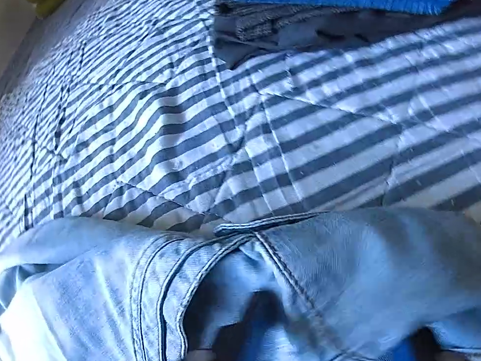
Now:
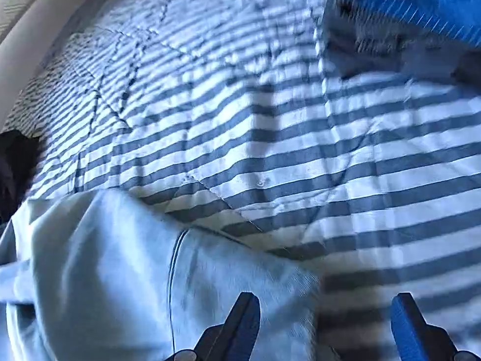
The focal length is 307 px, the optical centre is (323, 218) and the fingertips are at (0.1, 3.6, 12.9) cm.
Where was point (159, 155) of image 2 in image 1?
[92, 173]
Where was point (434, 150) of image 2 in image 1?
[317, 101]
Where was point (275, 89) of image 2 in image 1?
[179, 91]
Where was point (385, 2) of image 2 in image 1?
out of view
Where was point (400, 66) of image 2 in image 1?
[278, 42]
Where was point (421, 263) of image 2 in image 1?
[320, 191]
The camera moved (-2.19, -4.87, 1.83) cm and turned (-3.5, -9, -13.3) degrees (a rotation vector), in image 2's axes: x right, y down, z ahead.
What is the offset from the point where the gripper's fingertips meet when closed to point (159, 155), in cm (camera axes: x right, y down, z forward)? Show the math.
Match in image 1: (92, 173)
Lens distortion: too large to triangulate
Depth ≈ 23.4 cm
Right of the camera ≈ -14.3 cm
Down from the camera ≈ -5.5 cm
From the fingertips = (right, down, depth) - fingertips = (-14.3, -5.5, 23.4) - (0.1, 3.6, 12.9) = (-14.4, -9.1, 10.5) cm
Between the fingers? no
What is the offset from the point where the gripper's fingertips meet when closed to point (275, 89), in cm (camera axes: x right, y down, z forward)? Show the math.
Match in image 1: (179, 91)
Lens distortion: too large to triangulate
Depth ≈ 21.9 cm
Right of the camera ≈ -3.7 cm
Down from the camera ≈ -10.0 cm
From the fingertips = (right, down, depth) - fingertips = (-3.7, -10.0, 21.9) - (0.1, 3.6, 12.9) = (-3.8, -13.6, 9.0) cm
Between the fingers? no
